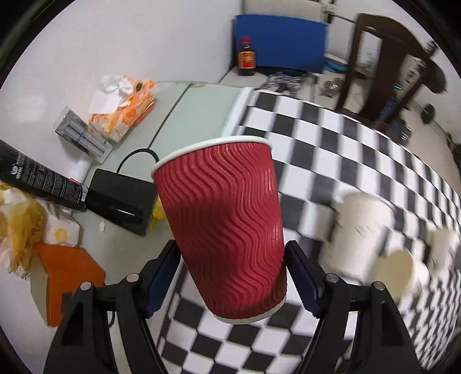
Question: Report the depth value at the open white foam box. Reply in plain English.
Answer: I can't tell, because I don't see any open white foam box.

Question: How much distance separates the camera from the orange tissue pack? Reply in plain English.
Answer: From where the picture was taken, the orange tissue pack is about 238 mm away.

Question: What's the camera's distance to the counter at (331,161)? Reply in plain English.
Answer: Seen from the camera, the counter at (331,161) lies at a depth of 222 mm.

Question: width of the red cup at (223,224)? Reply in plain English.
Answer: In reality, the red cup at (223,224) is 59 mm wide.

